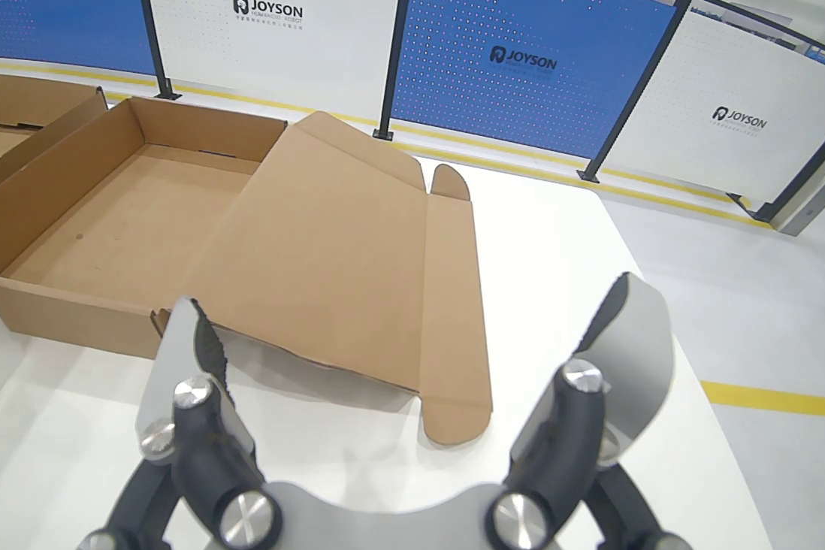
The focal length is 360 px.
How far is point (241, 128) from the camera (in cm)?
47.1
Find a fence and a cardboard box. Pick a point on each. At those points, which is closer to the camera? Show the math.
Fence: pixel (636, 70), depth ≈ 201.0 cm
Cardboard box: pixel (322, 252), depth ≈ 33.6 cm
Compare the depths: 33.6 < 201.0
Closer to the camera: cardboard box
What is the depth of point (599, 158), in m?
2.42
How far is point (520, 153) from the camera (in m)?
2.55
